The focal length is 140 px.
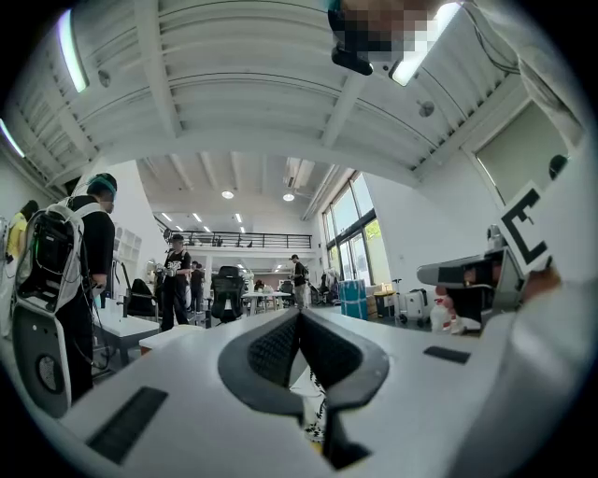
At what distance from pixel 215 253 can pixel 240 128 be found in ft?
17.897

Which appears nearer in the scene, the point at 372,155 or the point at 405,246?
the point at 372,155

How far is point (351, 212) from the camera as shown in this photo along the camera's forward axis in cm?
487.2

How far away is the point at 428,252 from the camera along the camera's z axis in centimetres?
202.3

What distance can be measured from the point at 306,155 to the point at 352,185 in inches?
144.02

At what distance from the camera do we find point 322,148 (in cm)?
161.4

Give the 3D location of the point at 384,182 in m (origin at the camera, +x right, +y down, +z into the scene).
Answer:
(2.070, -1.358, 2.966)

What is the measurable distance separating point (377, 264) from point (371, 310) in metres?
1.385

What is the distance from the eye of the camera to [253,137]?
1.422 m

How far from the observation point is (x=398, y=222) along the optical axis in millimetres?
2679

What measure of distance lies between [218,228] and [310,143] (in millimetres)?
5751

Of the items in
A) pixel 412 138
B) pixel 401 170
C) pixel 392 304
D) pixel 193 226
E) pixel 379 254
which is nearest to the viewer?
pixel 412 138

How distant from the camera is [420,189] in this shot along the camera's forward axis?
2102 millimetres

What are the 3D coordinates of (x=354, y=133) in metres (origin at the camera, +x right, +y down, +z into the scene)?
(0.754, -1.414, 1.570)

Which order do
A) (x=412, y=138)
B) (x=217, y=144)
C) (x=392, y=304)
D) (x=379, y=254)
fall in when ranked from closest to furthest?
(x=217, y=144) → (x=412, y=138) → (x=392, y=304) → (x=379, y=254)

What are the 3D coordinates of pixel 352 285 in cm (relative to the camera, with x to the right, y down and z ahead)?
(114.1, 98.5, 278.8)

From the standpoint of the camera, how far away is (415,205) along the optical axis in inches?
89.25

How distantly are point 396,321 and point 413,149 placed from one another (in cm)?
298.3

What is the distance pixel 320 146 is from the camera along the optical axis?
5.323 ft

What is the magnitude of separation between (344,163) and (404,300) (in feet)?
7.715

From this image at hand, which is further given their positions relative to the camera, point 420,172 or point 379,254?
point 379,254

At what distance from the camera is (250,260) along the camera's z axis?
6100 mm

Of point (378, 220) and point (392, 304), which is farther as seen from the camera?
point (378, 220)
